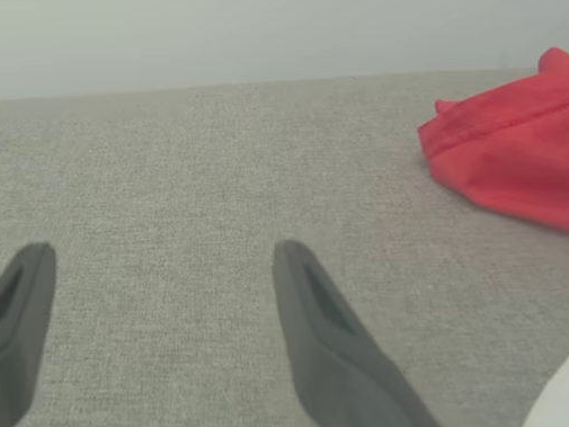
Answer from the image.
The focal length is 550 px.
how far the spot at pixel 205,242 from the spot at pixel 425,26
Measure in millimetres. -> 424
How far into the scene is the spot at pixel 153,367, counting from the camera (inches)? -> 7.8
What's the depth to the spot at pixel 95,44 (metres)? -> 0.563
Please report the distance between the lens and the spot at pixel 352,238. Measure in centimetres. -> 25.9
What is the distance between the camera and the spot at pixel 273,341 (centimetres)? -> 21.0
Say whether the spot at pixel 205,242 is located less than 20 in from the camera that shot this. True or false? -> true
